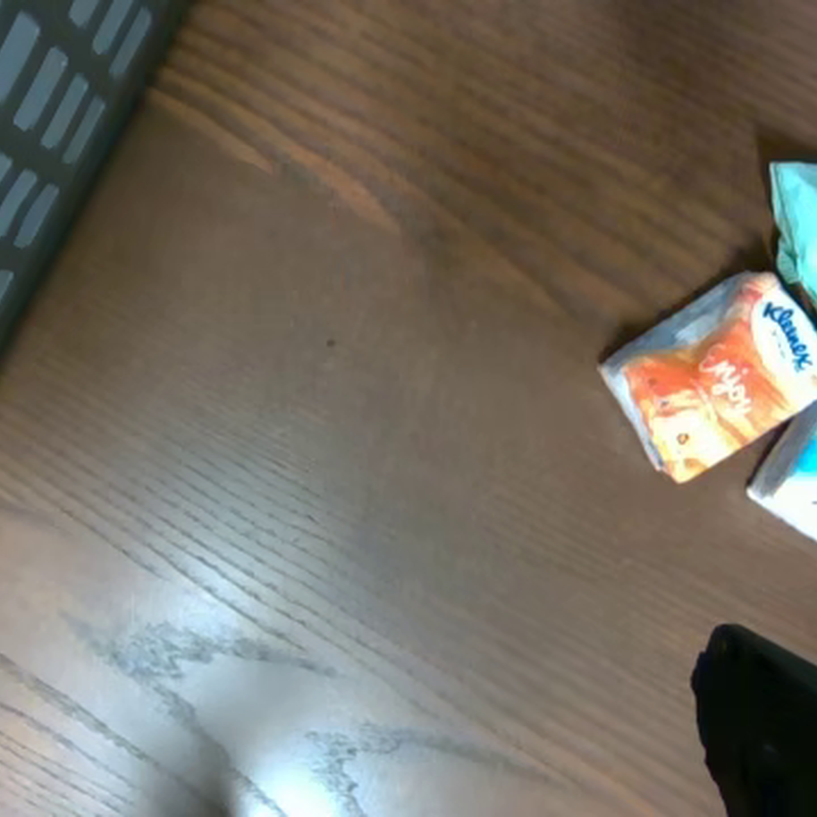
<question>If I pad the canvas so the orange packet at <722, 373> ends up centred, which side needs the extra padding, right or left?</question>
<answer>right</answer>
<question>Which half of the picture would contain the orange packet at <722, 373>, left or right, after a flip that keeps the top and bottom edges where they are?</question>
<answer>left</answer>
